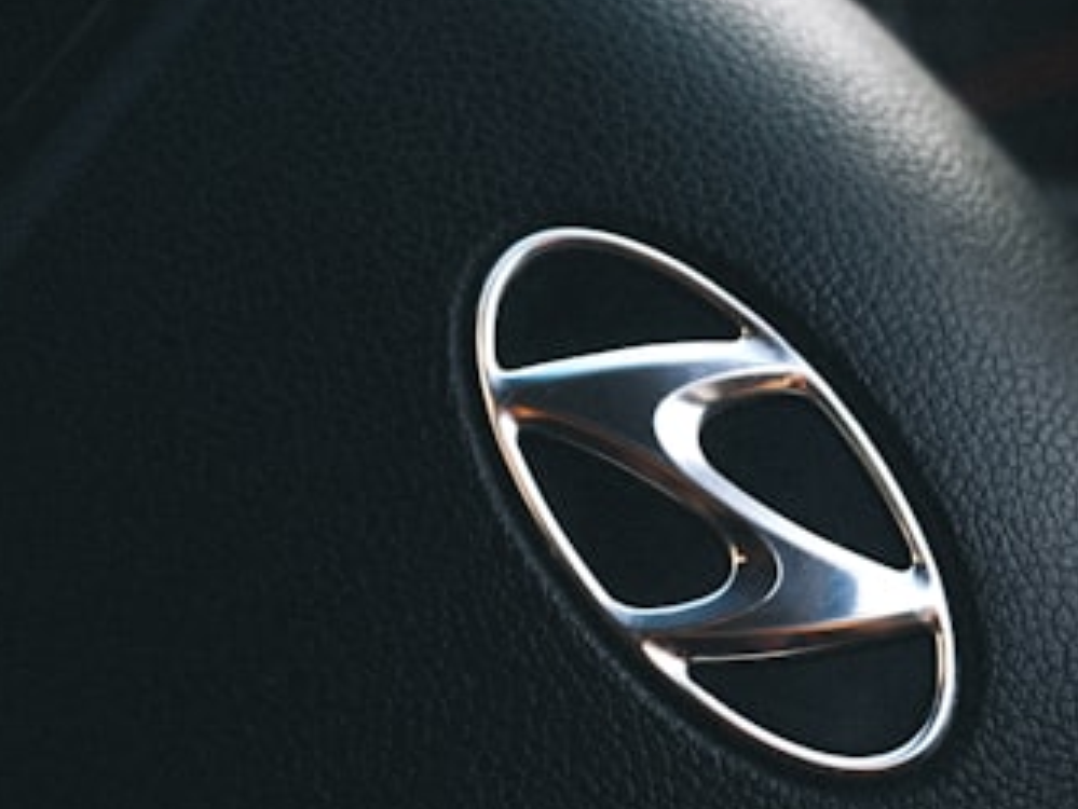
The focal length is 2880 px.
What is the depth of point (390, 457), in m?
0.28
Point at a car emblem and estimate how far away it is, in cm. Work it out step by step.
Position in the image: (717, 499)
Opposite edges: (516, 247), (924, 752)
Span in the image = √((924 − 516)² + (752 − 247)²) = 649 px
True span ≈ 6.3 cm
Depth = focal length × true span / span in the image = 2880 × 6.3 / 649 = 28.0 cm
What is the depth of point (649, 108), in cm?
29.1
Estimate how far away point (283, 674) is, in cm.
27.2
